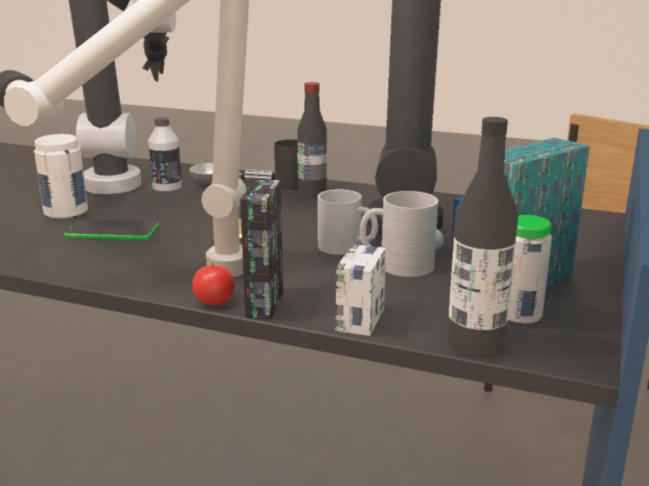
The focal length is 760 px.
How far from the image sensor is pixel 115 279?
1191mm

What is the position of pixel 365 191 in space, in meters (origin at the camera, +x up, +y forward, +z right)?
(0.109, 1.597, 0.087)

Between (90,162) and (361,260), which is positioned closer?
(361,260)

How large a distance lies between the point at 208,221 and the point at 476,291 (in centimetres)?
64.9

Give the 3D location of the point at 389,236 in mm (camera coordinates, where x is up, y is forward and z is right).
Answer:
(10, 1190, 103)

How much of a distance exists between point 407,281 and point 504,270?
271 millimetres

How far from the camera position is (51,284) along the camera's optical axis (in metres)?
1.18

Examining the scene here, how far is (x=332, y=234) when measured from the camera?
4.166 feet

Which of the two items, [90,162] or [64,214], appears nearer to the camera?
[64,214]

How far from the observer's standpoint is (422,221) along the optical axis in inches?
45.90

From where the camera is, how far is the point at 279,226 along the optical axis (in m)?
1.09

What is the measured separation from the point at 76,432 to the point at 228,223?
138.0 centimetres

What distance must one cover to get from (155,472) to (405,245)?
126.0cm

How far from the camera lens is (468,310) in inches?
37.46

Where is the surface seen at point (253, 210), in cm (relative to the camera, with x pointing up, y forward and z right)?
(4.3, 100.6, -9.4)

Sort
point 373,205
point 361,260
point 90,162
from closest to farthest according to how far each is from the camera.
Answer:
point 361,260, point 373,205, point 90,162

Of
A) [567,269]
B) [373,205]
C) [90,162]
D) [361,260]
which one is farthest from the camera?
[90,162]

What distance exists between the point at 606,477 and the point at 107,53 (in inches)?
33.14

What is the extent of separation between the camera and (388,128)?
1.33 m

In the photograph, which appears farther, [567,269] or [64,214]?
[64,214]

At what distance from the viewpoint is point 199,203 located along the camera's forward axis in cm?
152.3

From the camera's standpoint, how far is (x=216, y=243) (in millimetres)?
1190

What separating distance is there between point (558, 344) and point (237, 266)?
19.49 inches
